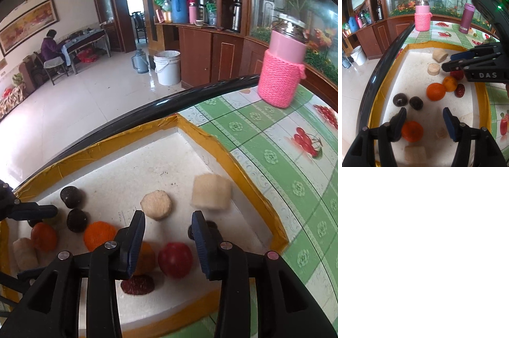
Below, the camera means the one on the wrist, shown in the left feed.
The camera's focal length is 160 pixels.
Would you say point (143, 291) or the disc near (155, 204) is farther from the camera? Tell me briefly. The disc near (155, 204).
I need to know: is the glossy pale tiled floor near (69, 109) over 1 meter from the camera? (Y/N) Y.
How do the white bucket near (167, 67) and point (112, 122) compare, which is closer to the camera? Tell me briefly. Point (112, 122) is in front.
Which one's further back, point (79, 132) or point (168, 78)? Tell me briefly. Looks like point (168, 78).
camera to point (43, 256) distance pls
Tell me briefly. It's roughly 0.128 meters from the lens.
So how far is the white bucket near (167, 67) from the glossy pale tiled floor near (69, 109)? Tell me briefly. Straight line: 1.311 meters.
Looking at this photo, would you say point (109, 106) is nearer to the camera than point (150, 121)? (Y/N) N.
